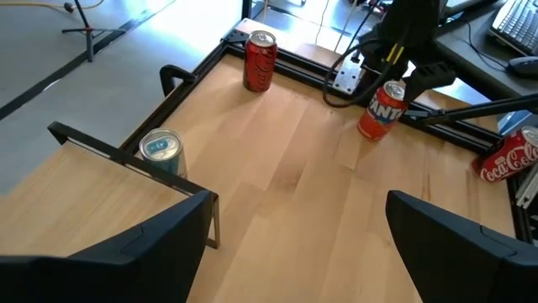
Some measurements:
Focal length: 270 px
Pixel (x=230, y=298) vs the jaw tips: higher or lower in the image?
Lower
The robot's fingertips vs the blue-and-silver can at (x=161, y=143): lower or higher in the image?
Lower
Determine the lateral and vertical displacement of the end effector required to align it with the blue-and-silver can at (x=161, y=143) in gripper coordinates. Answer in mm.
Left: 154 mm and down: 52 mm
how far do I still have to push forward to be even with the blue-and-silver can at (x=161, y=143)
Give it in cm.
24.0 cm
